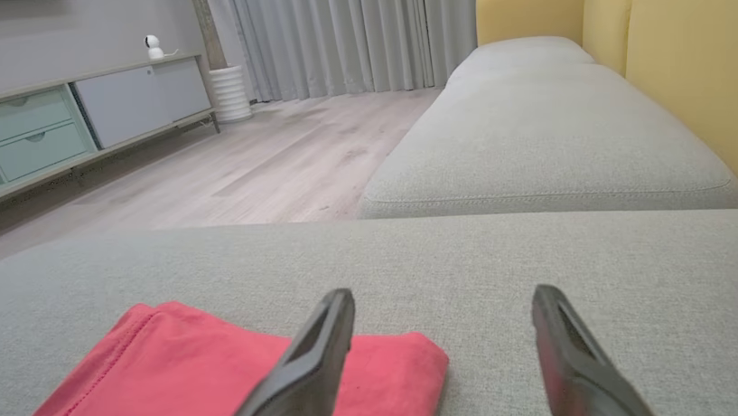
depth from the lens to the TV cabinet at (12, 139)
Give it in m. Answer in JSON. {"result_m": 2.01}
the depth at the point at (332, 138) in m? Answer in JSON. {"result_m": 2.58}
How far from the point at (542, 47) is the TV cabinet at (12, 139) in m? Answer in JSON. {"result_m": 2.21}
